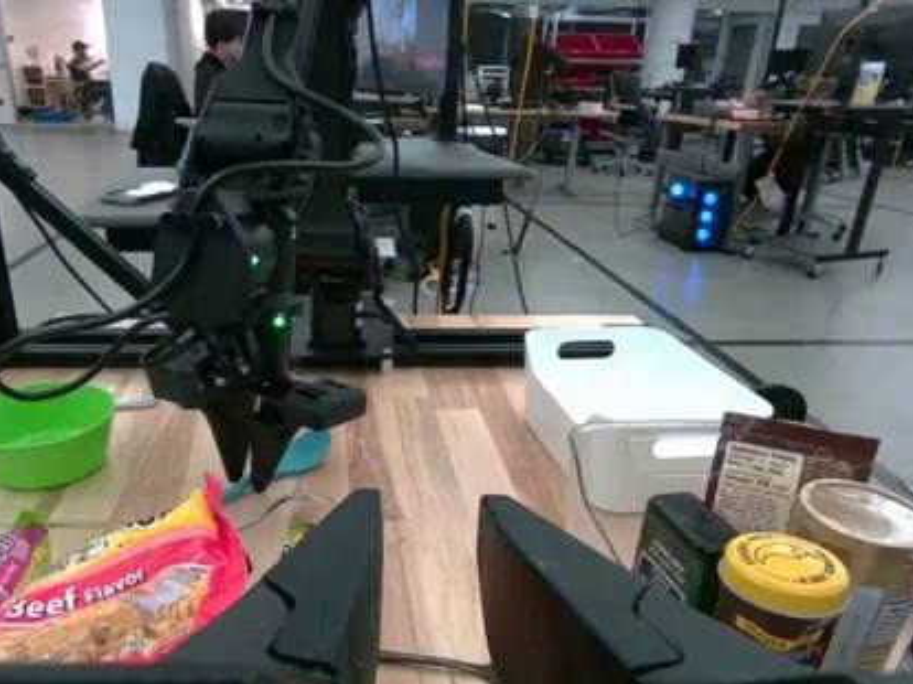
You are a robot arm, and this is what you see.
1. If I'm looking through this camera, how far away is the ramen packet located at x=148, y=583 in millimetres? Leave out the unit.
278
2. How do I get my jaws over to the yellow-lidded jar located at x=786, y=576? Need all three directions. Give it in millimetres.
right 166, down 119, forward 160
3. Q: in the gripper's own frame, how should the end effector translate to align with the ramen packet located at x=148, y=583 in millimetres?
left 95, down 108
